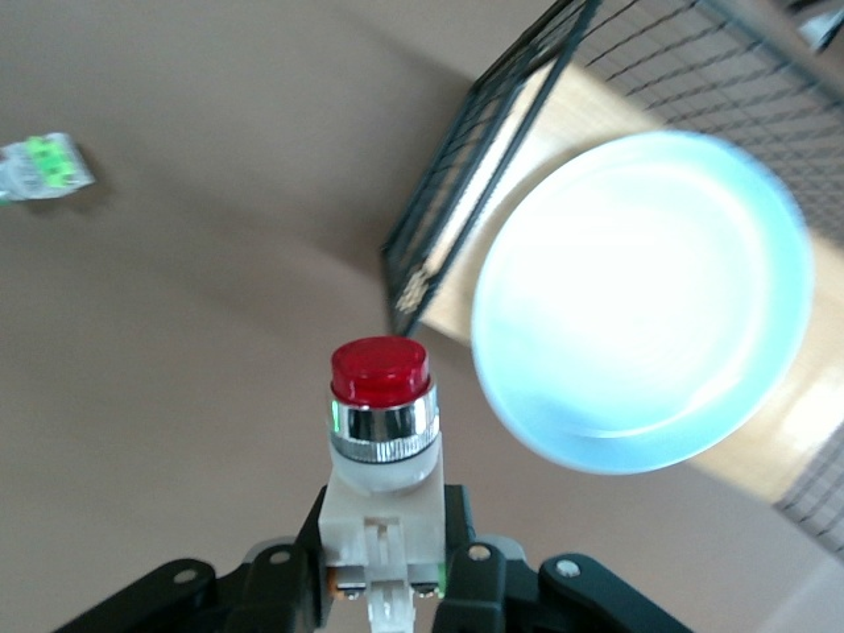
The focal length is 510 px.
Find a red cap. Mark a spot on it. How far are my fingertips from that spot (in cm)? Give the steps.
Where the fingertips would meet: pixel (394, 515), depth ≈ 16.4 cm
Red cap: pixel (379, 372), depth ≈ 11.7 cm
Forward = object depth - fingertip depth = 11.7 - 16.4 = -4.7 cm
Right of the fingertips ≈ 0.0 cm
Down from the fingertips ≈ -5.1 cm
Distance = √(forward² + right² + down²) = √((-4.7)² + 0.0² + (-5.1)²) = 6.9 cm
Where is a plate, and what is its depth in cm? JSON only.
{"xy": [642, 296], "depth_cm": 29.1}
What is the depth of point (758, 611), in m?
0.579
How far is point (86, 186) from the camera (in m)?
0.390
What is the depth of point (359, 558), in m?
0.122
